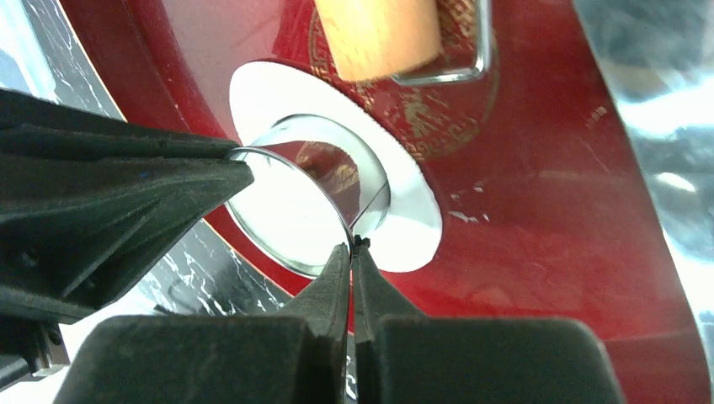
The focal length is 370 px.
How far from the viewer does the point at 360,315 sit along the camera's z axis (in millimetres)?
82

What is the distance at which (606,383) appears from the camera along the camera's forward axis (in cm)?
3.1

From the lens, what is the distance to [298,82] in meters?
0.147

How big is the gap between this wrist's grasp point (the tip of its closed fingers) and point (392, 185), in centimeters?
3.5

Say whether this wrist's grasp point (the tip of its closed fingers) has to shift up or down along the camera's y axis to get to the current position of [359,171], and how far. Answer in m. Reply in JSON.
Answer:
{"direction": "up", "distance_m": 0.031}

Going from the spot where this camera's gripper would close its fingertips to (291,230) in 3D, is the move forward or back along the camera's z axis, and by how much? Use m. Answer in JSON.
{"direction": "forward", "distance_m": 0.022}

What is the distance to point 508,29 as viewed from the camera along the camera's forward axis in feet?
0.327

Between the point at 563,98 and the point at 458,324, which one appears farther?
the point at 563,98

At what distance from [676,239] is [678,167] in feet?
0.063

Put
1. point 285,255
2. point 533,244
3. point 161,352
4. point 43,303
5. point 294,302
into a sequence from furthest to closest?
point 285,255, point 533,244, point 43,303, point 294,302, point 161,352

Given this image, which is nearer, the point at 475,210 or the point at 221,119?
the point at 475,210

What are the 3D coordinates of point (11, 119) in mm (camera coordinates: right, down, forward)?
(-95, -24, 99)

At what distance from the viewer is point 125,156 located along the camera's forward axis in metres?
0.123

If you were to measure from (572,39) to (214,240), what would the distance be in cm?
27.9

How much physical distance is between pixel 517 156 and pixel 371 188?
0.056 m

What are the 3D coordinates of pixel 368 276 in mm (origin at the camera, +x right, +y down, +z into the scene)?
(3, 21, 107)

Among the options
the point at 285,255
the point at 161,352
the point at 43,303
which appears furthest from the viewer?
the point at 285,255

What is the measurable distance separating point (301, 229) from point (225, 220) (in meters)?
0.071

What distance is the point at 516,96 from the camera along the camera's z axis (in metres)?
0.109

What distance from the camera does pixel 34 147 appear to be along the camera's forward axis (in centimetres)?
10.3

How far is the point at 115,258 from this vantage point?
0.140 metres

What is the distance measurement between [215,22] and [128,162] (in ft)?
0.236

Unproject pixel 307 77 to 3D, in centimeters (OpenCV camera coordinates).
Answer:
(-2.0, -5.0, 14.3)

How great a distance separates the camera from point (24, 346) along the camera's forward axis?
117mm

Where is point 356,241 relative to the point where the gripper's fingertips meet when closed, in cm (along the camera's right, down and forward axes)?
(0.7, -0.4, -0.6)

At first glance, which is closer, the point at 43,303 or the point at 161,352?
the point at 161,352
